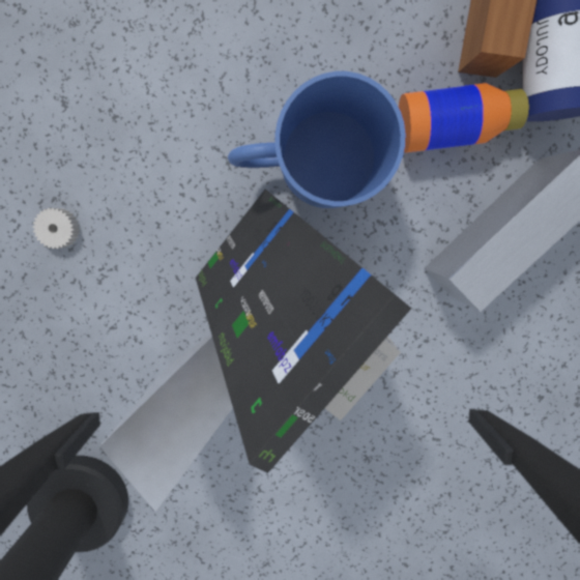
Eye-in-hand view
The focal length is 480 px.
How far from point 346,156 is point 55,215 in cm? About 25.3cm
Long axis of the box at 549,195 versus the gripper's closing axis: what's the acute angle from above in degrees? About 45 degrees
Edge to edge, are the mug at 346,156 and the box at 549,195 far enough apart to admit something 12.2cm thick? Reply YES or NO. NO
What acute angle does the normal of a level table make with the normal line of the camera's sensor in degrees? About 9 degrees
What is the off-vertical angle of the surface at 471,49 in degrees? About 0 degrees
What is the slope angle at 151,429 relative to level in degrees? About 66 degrees
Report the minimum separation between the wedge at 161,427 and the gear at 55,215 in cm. About 13.7cm
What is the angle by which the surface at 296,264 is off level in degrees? About 68 degrees
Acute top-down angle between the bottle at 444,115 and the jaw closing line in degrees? About 7 degrees
